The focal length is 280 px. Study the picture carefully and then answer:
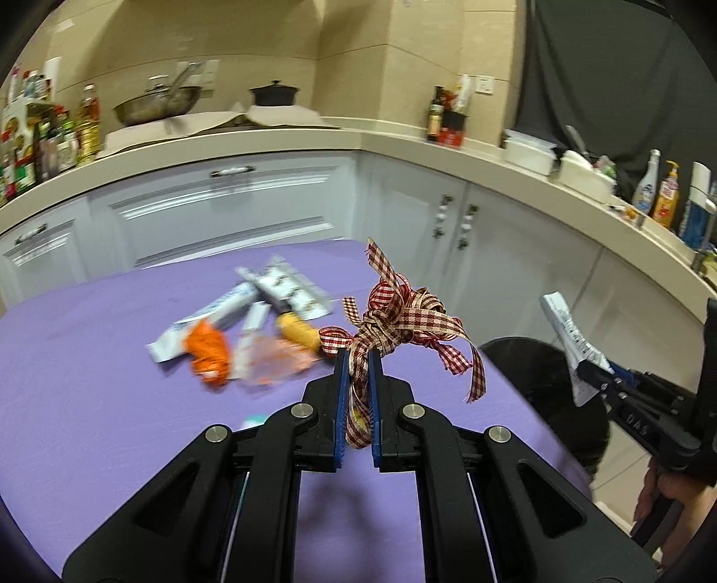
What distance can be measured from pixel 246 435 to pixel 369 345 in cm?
7.6

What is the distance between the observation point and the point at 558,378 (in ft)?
1.297

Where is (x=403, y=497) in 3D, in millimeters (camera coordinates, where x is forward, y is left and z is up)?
(154, -31, -146)

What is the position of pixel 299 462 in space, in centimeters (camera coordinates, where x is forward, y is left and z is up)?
(6.5, 1.7, -4.8)

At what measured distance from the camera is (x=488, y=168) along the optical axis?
20.07 inches

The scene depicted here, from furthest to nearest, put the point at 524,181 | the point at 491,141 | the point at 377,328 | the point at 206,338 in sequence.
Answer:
the point at 491,141 > the point at 524,181 > the point at 206,338 > the point at 377,328

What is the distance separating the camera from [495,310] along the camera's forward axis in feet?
2.070

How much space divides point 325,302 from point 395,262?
1.941 feet

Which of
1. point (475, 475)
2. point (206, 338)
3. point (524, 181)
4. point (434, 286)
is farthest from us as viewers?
point (434, 286)

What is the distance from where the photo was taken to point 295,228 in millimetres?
843

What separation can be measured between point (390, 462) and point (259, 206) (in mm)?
774

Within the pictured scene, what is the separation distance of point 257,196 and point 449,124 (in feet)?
2.666

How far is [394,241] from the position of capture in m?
0.847

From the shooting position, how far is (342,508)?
144mm

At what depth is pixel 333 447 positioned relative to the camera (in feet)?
0.220

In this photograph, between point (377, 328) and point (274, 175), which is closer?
point (377, 328)

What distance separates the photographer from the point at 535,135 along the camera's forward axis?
2.786 feet

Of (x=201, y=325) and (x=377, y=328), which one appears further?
(x=201, y=325)

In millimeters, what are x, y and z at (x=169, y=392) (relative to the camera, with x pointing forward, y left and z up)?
(194, 172, -92)

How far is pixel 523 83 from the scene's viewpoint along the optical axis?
80.4 centimetres

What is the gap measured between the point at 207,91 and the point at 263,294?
44.40 inches

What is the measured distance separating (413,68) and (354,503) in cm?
123.1

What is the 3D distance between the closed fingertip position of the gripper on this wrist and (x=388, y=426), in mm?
55

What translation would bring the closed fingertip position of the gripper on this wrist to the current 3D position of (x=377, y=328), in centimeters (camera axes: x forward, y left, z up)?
(1.0, -0.9, 1.5)

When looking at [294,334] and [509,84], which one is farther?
[509,84]

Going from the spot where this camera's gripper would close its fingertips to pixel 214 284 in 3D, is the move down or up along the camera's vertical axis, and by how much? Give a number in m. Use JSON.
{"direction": "up", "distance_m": 0.043}

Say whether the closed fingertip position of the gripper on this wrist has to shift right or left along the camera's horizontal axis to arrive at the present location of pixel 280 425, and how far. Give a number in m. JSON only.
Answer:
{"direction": "left", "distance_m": 0.023}
